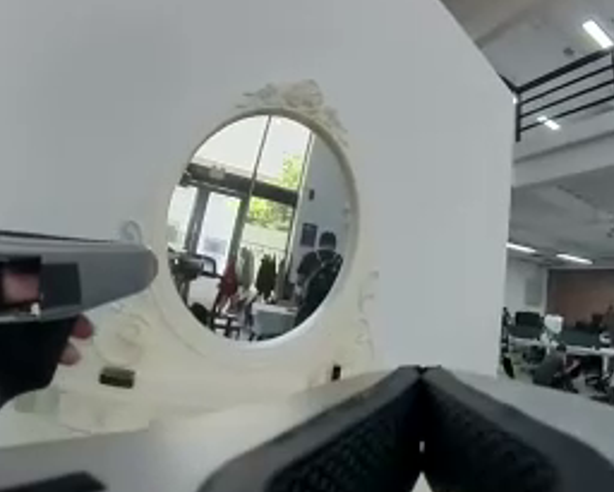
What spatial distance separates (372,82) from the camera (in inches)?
39.91

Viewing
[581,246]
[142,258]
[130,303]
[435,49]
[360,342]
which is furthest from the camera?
[581,246]

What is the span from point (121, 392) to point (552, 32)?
18.789 feet

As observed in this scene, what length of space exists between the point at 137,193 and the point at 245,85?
1.181ft

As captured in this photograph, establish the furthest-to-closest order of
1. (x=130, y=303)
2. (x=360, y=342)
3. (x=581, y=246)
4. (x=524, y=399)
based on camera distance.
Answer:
1. (x=581, y=246)
2. (x=360, y=342)
3. (x=130, y=303)
4. (x=524, y=399)

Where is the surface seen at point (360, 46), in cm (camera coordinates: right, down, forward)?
(14.1, -61.2, 100.6)

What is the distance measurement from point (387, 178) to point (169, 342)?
2.302 feet

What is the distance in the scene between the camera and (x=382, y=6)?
1.05m

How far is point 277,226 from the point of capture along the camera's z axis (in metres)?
0.94

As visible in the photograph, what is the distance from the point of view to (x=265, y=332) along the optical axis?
0.92 m

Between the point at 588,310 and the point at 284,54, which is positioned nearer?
the point at 284,54

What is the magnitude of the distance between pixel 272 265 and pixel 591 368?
632.6 cm

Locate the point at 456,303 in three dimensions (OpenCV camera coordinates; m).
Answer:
(0.487, 0.204, 1.129)

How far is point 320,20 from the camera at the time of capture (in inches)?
37.50

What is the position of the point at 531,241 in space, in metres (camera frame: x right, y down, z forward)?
(3.485, 0.002, 4.941)

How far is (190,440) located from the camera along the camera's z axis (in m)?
0.08

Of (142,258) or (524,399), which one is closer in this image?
(524,399)

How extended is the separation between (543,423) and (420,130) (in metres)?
1.14

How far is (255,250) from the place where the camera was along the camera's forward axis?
3.031 ft

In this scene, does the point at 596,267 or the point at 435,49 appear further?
the point at 596,267

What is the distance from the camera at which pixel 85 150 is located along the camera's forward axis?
758mm

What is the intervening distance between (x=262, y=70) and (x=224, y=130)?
0.598 ft

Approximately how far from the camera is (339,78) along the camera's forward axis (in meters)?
0.97
